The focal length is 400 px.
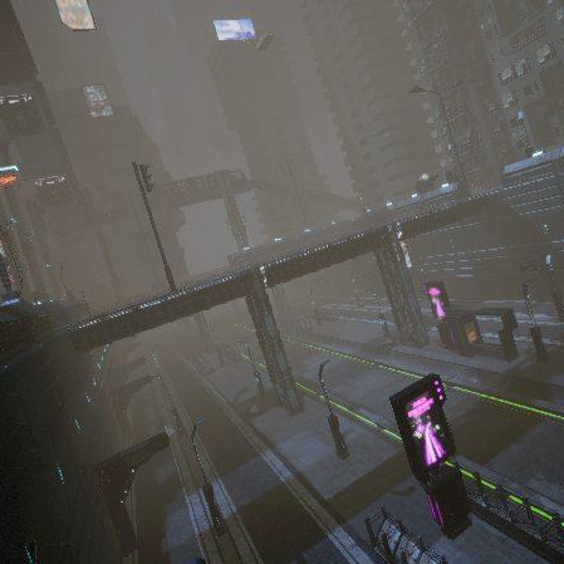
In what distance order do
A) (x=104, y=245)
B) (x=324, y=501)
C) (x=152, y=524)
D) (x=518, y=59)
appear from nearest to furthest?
(x=324, y=501) → (x=152, y=524) → (x=518, y=59) → (x=104, y=245)

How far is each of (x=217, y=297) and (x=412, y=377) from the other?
1765 cm

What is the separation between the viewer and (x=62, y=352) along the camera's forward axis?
23943 millimetres

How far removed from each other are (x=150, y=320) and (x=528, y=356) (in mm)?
27036

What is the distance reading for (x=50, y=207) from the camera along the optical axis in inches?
2573

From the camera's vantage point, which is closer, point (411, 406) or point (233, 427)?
point (411, 406)

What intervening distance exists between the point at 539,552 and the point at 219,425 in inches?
1043

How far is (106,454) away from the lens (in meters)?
27.8

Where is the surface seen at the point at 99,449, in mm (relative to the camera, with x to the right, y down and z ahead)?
(-10485, 9634, 26182)

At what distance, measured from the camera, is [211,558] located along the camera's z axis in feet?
67.9

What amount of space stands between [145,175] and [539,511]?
31.7 meters

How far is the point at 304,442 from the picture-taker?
2807 centimetres

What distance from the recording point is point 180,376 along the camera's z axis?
192 ft

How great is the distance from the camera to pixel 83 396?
27479mm

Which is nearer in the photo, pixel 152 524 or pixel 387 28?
pixel 152 524

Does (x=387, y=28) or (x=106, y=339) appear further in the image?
(x=387, y=28)

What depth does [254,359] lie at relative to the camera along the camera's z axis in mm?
55568

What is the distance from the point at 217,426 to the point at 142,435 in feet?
29.0

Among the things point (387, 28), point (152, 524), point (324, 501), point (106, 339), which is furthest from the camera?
point (387, 28)

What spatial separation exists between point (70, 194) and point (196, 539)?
5472 cm

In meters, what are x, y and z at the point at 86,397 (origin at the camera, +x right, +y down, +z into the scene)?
(-12.32, 7.19, 28.27)

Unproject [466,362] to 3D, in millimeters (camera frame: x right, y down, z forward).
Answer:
(14670, 6234, 31003)

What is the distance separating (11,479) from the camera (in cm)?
1173
